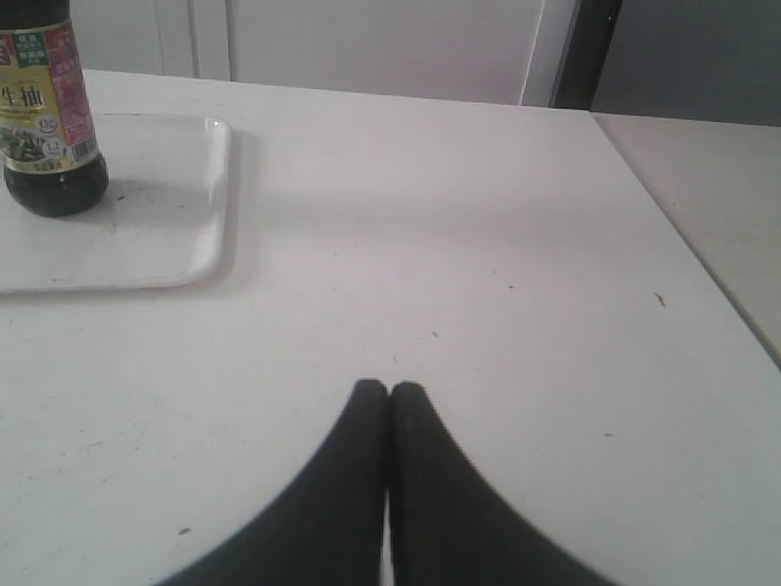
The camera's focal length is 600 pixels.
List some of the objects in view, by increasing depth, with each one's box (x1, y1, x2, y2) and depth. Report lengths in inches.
- soy sauce bottle: [0, 0, 109, 217], 16.6 in
- white tray: [0, 115, 231, 294], 18.1 in

